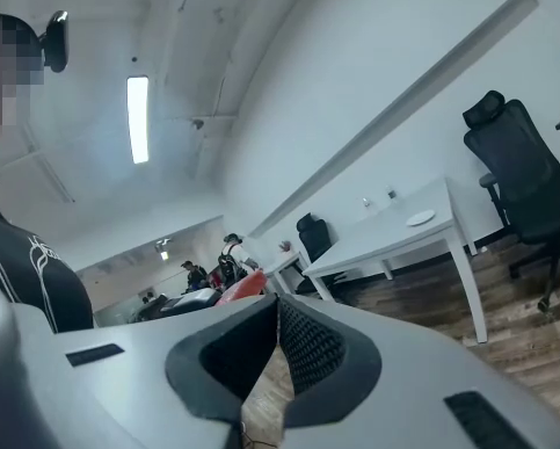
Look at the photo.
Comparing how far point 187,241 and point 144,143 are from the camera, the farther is point 187,241.
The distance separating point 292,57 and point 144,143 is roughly 1.97 metres.
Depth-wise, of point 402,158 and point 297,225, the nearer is point 402,158.
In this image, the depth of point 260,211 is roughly 2.84 metres.
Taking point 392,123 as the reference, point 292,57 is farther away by 0.20 metres.
